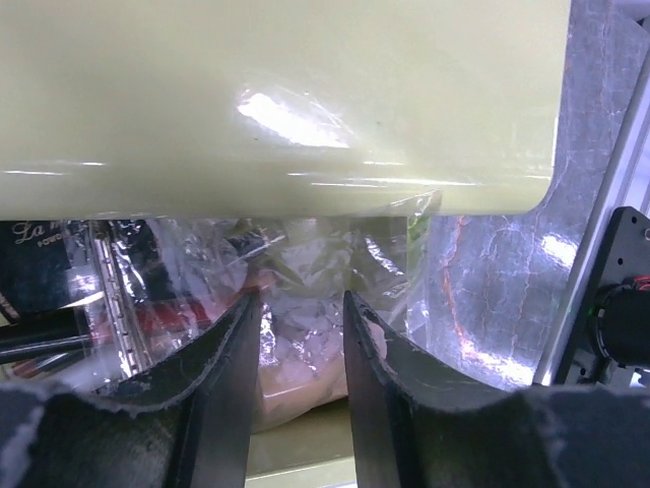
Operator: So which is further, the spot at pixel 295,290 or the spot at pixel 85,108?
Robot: the spot at pixel 295,290
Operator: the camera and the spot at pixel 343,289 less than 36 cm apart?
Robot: yes
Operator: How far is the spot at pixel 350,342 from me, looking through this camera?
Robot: 11.7 cm
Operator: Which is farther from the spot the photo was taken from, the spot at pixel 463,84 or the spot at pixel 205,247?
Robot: the spot at pixel 205,247
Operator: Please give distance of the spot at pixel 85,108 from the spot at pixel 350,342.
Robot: 8.4 cm
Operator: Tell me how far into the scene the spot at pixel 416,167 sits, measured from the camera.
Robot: 11.9 cm
